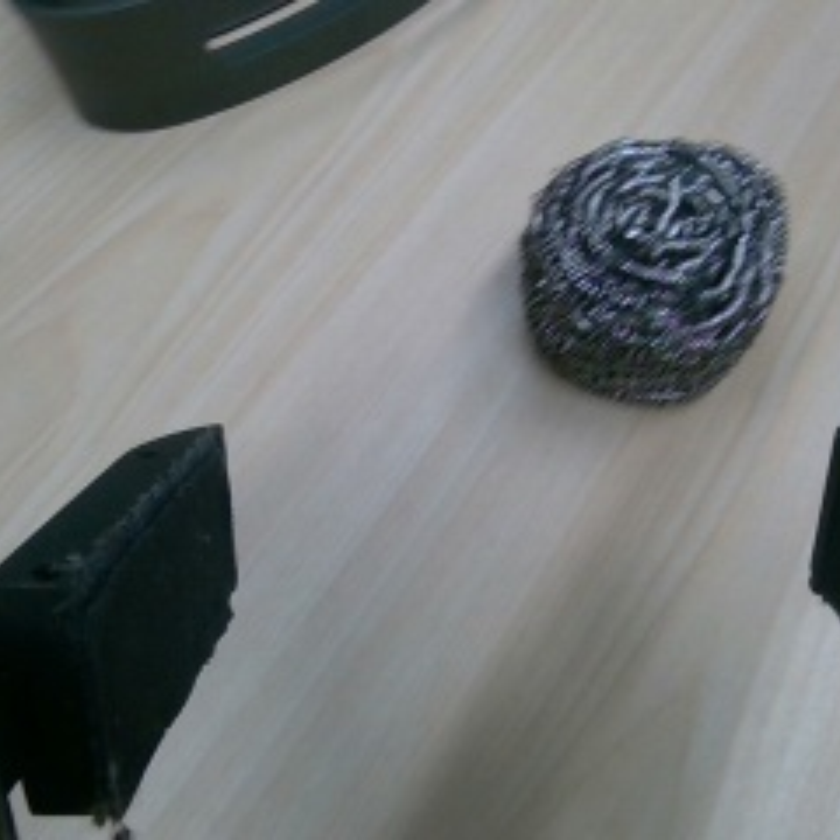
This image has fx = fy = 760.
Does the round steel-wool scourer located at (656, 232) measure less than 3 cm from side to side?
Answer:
No.
